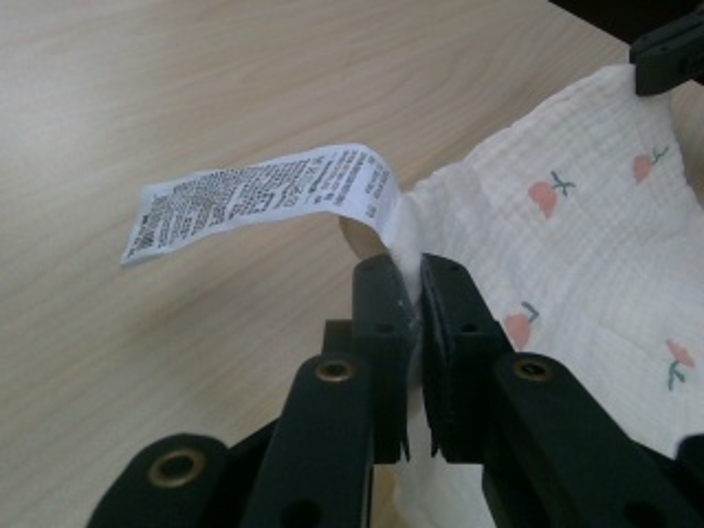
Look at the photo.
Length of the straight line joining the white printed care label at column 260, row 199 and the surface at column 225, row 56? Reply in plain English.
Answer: As the crow flies, the white printed care label at column 260, row 199 to the surface at column 225, row 56 is 19.3 centimetres.
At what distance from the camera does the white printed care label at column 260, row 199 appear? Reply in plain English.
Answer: The depth of the white printed care label at column 260, row 199 is 13.1 centimetres.
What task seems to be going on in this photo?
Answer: Handling or spreading out a piece of fabric
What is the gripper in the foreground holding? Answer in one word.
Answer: Cloth
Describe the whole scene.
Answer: A black gripper pinches the edge of a white, crinkled cloth printed with small pinkish-orange fruit or flower shapes, and a white printed tag sticks out beside it. Another black gripper or tool holds the cloth at the upper right. Beneath them is a light wood-grain surface.
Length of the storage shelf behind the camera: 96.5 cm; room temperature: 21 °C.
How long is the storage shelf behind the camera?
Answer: 96.5 cm
